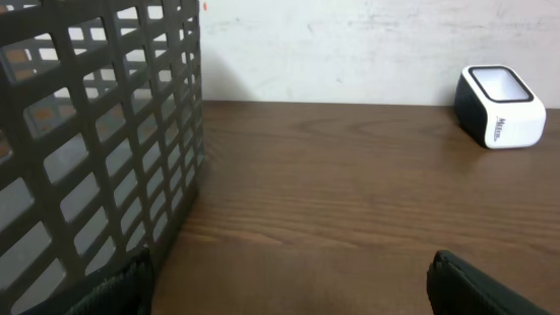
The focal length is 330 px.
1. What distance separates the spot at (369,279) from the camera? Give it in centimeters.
28.6
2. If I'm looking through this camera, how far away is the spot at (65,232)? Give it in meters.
0.158
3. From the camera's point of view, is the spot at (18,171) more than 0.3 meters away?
nope
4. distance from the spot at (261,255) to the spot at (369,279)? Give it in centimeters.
10.0
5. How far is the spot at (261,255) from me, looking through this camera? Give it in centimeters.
31.3
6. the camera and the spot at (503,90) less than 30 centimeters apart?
nope
